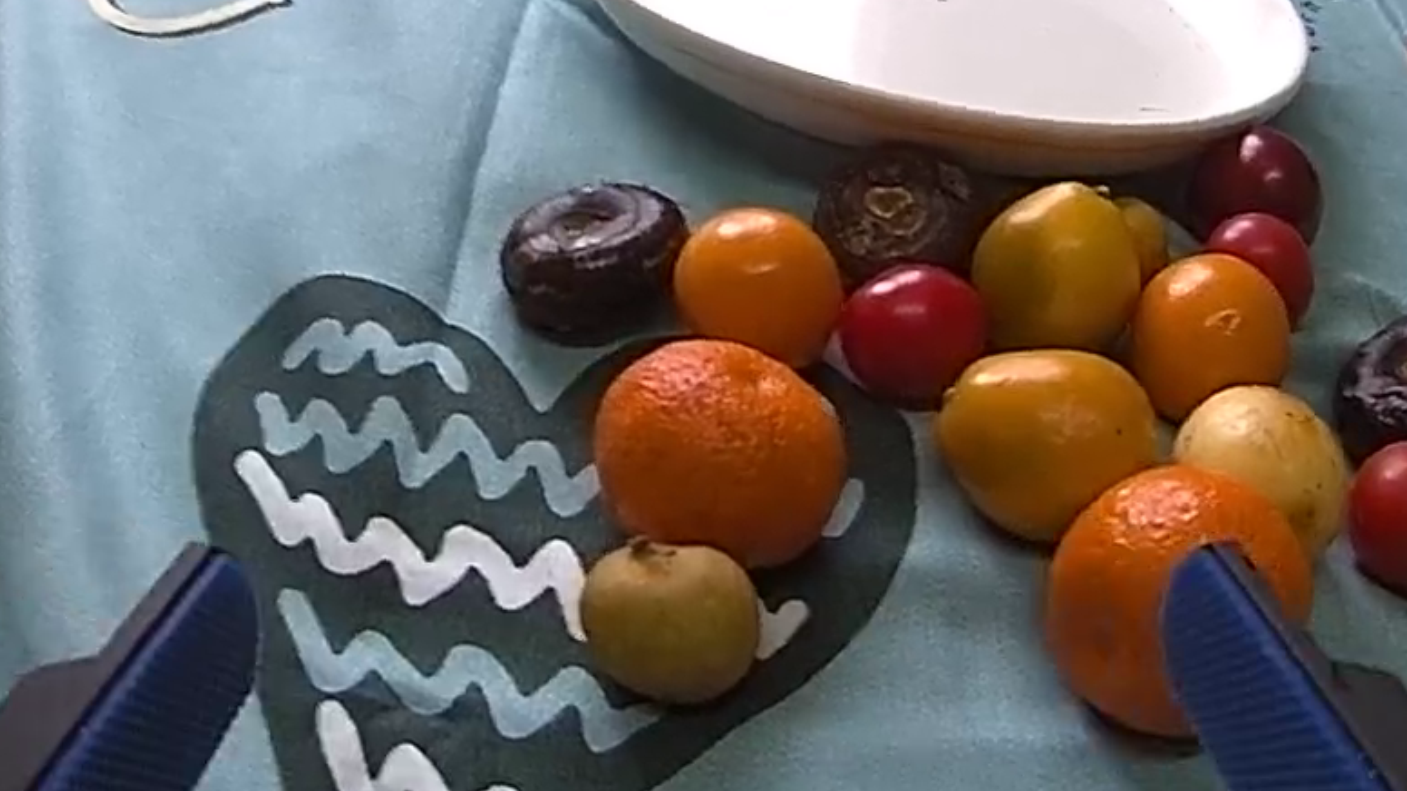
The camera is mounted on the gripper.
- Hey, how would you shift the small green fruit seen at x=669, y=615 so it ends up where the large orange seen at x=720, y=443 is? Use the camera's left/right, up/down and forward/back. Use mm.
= right 8, up 24, forward 20
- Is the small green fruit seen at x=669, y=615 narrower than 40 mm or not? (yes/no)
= Yes
